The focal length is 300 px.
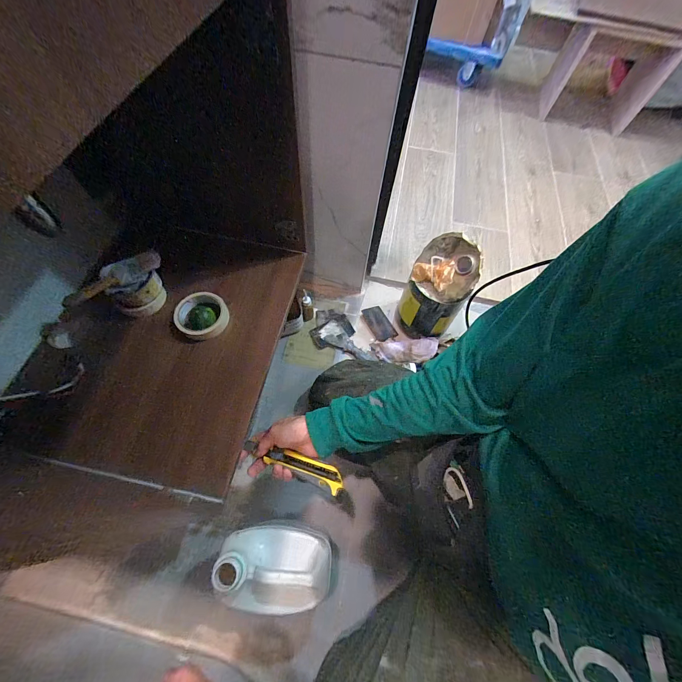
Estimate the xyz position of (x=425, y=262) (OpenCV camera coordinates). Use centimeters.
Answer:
(20.7, -19.4, 73.4)

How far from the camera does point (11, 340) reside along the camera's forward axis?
0.512 meters

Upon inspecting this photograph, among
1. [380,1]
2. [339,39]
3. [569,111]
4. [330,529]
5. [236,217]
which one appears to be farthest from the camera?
[569,111]

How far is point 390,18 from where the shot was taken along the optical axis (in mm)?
434

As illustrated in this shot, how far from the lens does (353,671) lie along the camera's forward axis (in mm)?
409

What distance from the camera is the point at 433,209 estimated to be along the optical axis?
116.3cm

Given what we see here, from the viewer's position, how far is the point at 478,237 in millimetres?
1137

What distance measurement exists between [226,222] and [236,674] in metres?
0.863

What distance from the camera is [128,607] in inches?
23.19

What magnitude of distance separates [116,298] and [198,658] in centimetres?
68.7

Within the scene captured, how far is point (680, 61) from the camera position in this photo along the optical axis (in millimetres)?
1340

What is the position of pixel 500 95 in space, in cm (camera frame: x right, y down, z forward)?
(102.2, -157.2, 191.2)

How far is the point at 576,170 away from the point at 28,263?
80.08 inches

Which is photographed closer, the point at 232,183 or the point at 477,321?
the point at 477,321

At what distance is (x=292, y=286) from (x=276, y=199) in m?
0.221

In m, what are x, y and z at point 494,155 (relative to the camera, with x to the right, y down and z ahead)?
(0.753, -0.907, 1.464)

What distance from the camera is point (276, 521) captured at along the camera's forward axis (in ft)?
2.180

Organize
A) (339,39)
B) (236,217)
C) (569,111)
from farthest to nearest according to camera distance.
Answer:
(569,111), (236,217), (339,39)

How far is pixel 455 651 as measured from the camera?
38.5cm

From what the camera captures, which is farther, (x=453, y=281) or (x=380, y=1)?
(x=453, y=281)

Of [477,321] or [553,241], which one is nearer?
[477,321]

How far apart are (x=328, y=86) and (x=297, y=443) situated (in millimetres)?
618

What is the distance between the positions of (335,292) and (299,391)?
0.345 m
